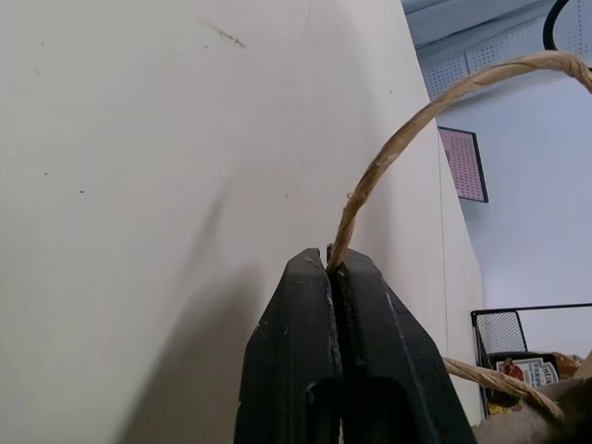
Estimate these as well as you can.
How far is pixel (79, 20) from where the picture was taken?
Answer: 7.9 cm
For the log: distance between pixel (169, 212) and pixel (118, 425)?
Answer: 4.5 cm
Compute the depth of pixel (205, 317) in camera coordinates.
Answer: 9.5 cm
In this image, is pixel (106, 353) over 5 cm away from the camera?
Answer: Yes
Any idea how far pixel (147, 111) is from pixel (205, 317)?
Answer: 5.1 cm
